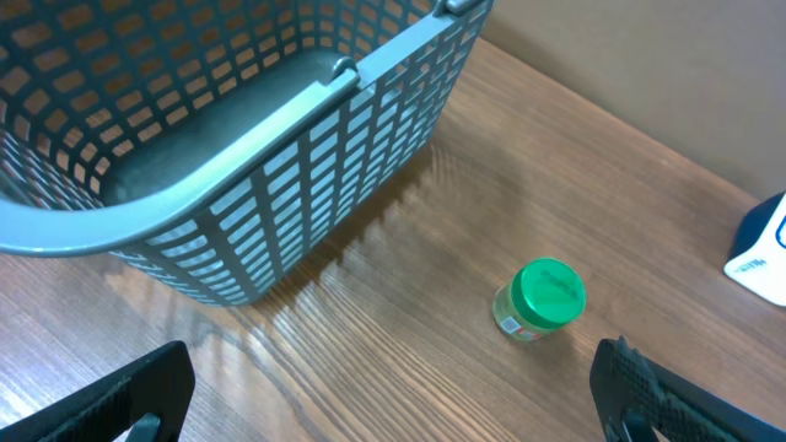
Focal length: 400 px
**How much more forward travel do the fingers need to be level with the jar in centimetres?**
Projected onto the approach axis, the distance from the fingertips to the jar comes to 23 cm.

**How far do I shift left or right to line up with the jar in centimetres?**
The lateral move that lines the hand up with the jar is 14 cm to the right.

